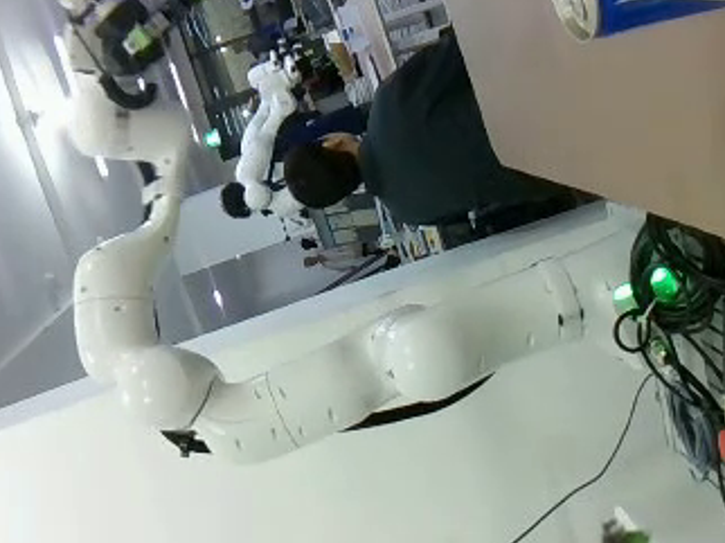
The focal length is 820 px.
How long would a straight line from the surface at <19, 501> to the surface at <14, 266> be?
I get 1.60 meters.
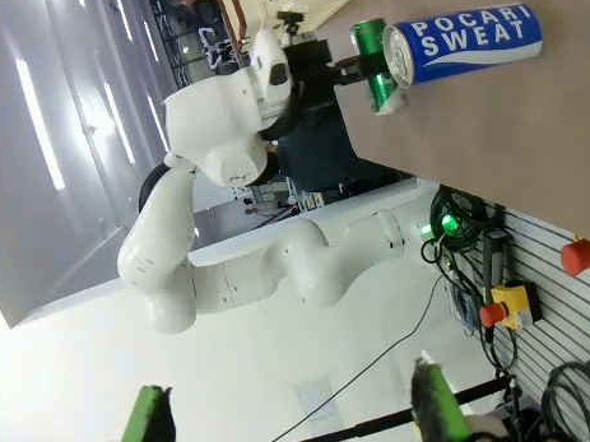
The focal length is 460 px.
How long would a straight line from the surface at <345, 343> to the surface at <482, 243> be?
I get 1.41 meters.
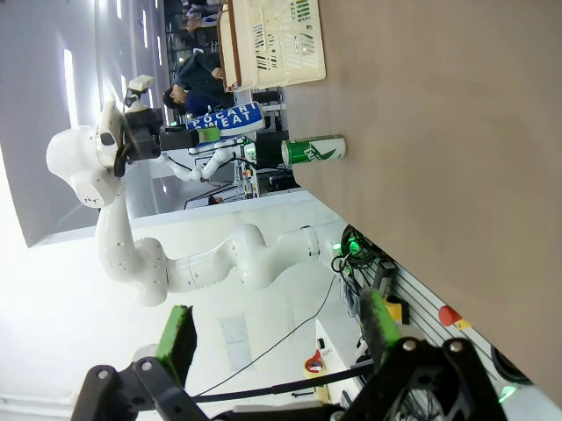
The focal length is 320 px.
How long would a straight line from the surface at <228, 123> to the surface at <371, 94> be?
I get 0.25 meters.
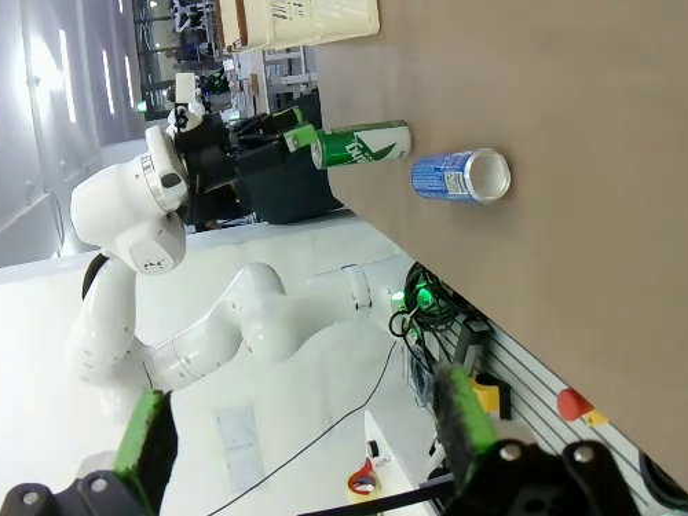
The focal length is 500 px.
How long would a straight line from the surface at <101, 314> to the surface at <136, 86> be?
I get 5.61 meters.
